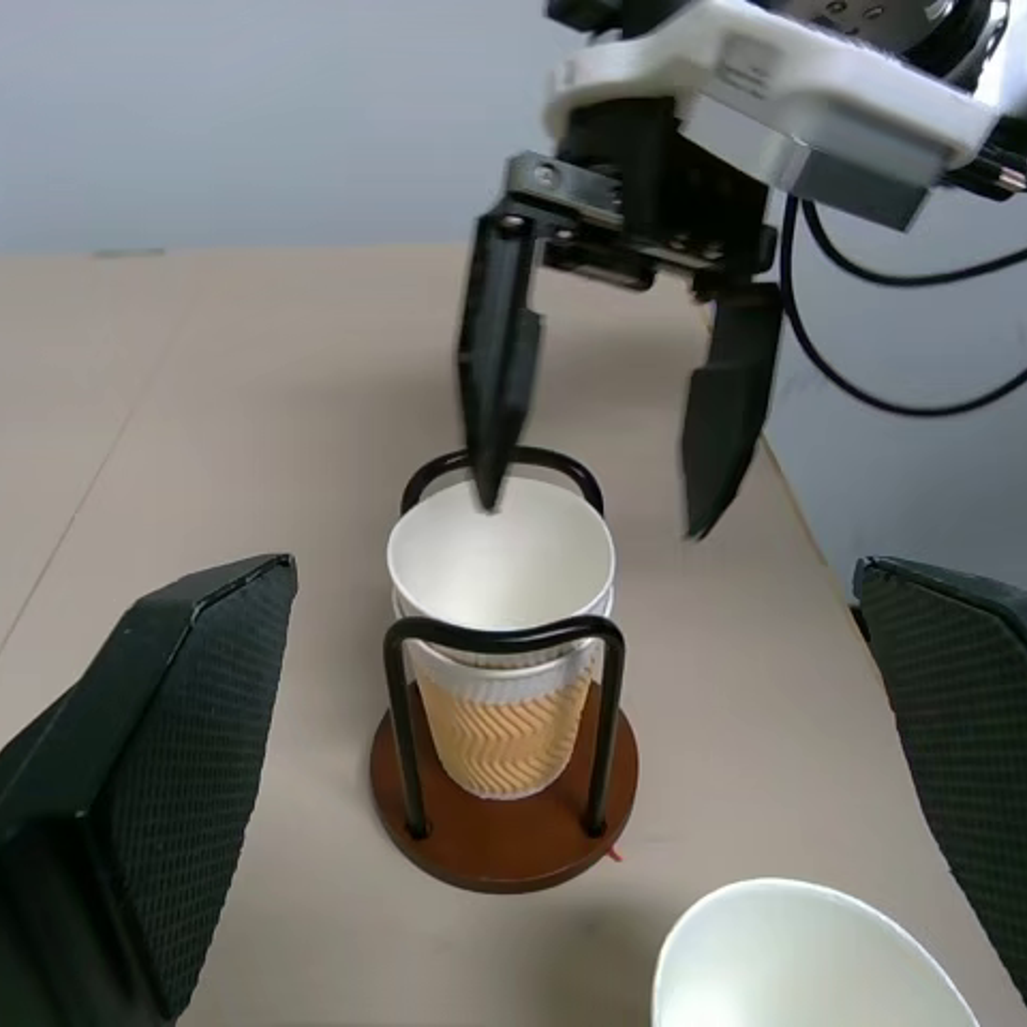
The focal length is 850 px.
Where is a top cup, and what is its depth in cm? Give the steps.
Position in the image: (506, 565)
Edge pixels: (388, 565), (610, 546)
Size in pixels = √((610 − 388)² + (565 − 546)²) = 223 px
Actual size ≈ 7.1 cm
Depth = focal length × actual size / size in pixels = 850 × 7.1 / 223 = 27.1 cm
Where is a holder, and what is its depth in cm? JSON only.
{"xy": [506, 803], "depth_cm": 31.3}
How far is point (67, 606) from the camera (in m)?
0.408
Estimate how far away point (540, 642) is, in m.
0.224
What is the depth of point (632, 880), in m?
0.297
